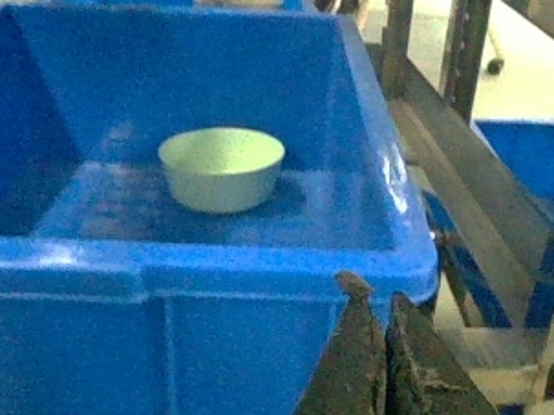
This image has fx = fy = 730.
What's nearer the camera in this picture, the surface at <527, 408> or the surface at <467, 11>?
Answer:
the surface at <527, 408>
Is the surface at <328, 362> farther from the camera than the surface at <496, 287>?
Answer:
no
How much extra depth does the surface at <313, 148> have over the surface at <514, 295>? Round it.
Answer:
15 cm
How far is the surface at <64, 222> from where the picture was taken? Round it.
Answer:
66 cm
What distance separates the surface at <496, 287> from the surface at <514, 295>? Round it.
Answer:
2 cm
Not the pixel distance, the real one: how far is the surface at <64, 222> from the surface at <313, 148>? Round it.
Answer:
26 cm
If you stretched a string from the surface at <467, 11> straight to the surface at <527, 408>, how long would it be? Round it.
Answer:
68 cm
